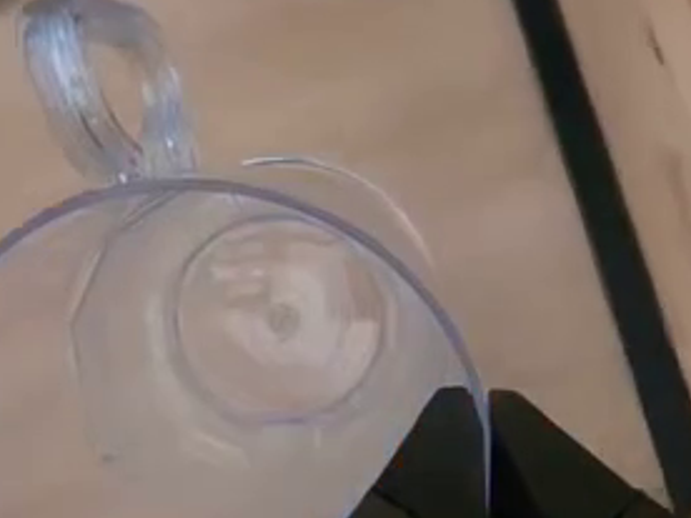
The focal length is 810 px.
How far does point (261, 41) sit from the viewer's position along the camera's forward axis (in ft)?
0.821

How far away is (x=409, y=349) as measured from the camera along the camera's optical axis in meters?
0.160

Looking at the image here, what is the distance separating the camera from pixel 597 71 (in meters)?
0.386

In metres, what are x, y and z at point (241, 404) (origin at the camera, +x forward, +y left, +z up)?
(0.160, 0.020, -0.028)

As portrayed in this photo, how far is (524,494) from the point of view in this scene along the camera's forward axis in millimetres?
78

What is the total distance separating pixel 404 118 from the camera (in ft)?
0.770

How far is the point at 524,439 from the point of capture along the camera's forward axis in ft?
0.286

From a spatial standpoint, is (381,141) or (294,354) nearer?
(294,354)

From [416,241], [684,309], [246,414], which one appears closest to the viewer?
[246,414]

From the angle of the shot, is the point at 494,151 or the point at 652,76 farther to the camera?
the point at 652,76

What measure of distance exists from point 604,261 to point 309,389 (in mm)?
94

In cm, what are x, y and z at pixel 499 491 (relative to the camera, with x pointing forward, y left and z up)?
(8.4, -1.6, -2.4)

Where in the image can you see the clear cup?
[186,416]

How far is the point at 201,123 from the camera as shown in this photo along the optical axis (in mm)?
247

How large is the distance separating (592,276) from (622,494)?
5.75 inches

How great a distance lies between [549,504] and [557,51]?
18.4cm

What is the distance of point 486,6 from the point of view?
0.239 m

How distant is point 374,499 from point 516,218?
6.18 inches
